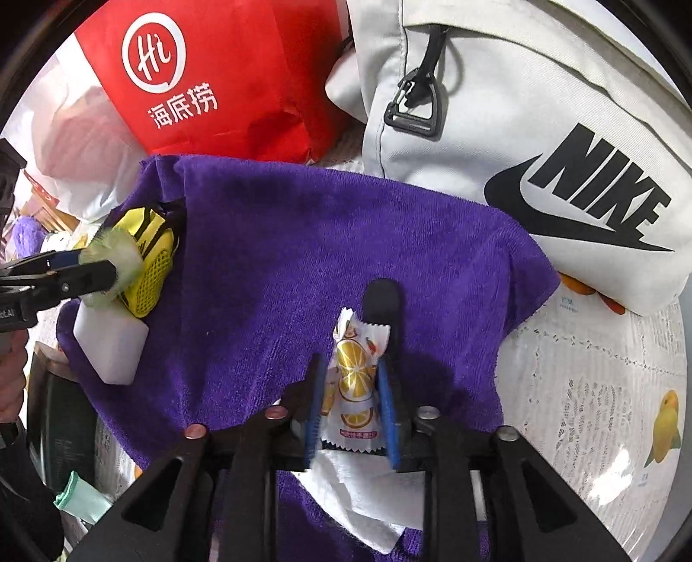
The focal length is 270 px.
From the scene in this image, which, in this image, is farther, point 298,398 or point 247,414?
point 247,414

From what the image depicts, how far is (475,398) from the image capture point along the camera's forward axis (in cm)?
9.4

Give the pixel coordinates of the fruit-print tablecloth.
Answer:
[605, 389]

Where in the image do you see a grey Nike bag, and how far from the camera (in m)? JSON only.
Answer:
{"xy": [518, 130], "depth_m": 0.088}

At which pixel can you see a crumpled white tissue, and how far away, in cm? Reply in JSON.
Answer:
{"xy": [363, 488], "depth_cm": 8.5}

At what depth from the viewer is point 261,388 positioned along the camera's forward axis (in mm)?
132

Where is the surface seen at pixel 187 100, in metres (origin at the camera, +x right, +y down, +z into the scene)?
(-0.136, -0.161, 0.144)

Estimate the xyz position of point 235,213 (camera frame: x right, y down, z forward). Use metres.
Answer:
(-0.092, -0.064, 0.190)

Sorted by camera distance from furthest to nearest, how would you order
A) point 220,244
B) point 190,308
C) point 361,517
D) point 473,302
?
point 220,244, point 190,308, point 473,302, point 361,517

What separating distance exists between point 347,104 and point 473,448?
0.20 m

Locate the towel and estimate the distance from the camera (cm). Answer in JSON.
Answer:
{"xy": [302, 241], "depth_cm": 17.2}

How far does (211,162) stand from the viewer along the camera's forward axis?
0.597 feet

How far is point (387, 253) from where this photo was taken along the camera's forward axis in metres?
0.15

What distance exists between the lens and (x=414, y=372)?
0.12 m

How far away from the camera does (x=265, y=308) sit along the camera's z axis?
154mm

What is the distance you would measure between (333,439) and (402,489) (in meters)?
0.04

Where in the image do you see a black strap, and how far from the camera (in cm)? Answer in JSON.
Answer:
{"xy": [380, 298], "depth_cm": 14.7}

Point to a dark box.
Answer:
(61, 423)

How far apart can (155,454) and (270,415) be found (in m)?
0.12

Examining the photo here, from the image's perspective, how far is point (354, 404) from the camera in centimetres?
10.3

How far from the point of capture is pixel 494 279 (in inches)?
4.52

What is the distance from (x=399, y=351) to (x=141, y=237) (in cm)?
22.7

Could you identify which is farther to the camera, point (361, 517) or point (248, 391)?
point (248, 391)
